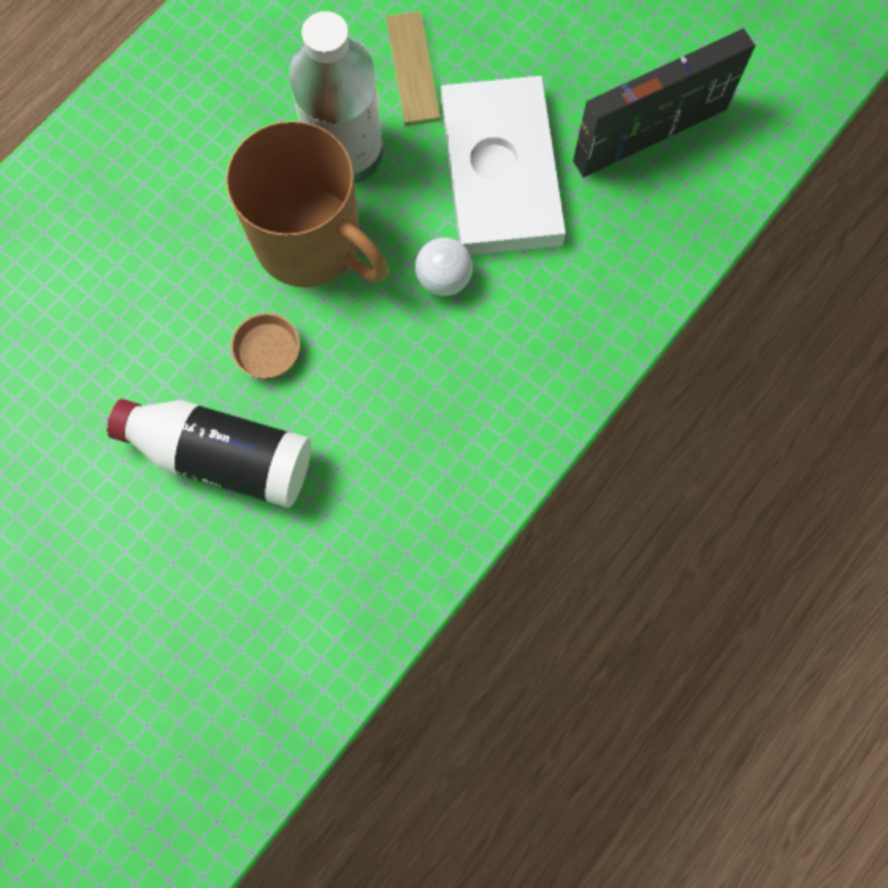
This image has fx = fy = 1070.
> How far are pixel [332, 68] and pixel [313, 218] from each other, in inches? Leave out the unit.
5.5
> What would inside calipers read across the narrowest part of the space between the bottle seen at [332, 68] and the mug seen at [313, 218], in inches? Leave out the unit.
0.3
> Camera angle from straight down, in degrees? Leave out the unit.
15
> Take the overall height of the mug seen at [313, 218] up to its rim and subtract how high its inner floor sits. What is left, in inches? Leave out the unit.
3.7
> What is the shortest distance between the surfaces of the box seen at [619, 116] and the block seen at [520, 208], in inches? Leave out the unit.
0.7
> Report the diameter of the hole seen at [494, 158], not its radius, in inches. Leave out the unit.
1.5
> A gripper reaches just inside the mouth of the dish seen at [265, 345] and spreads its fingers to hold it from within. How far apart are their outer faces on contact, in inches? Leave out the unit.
1.9
